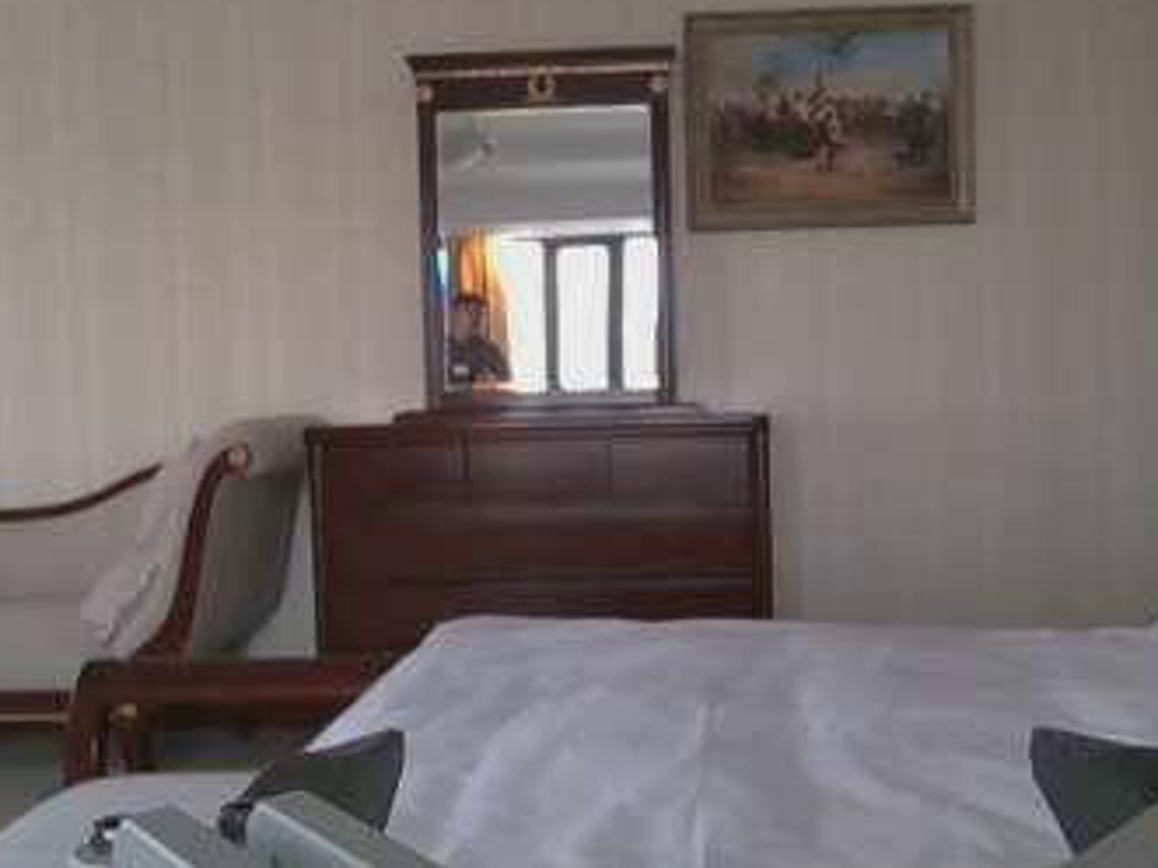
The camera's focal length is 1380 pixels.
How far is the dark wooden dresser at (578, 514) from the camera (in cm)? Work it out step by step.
Real size ≈ 113.8 cm
Edge pixels: (316, 541), (769, 496)
Apparent size = √((769 − 316)² + (541 − 496)²) = 455 px
Distance from the camera = focal length × real size / apparent size = 1380 × 113.8 / 455 = 345.2 cm
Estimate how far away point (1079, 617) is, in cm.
385.1
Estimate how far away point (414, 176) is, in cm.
387.6
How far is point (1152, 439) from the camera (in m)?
3.86
